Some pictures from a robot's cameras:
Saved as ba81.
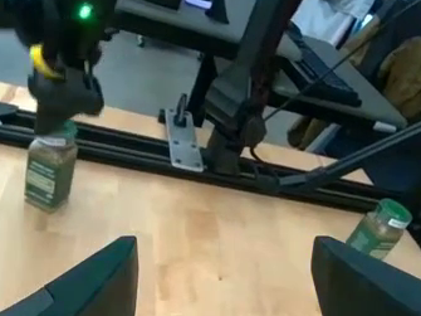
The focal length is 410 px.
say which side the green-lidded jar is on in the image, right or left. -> Left.
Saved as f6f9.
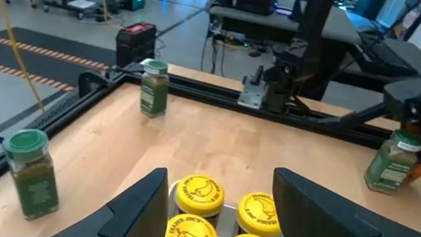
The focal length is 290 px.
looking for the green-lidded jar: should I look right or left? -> Left.
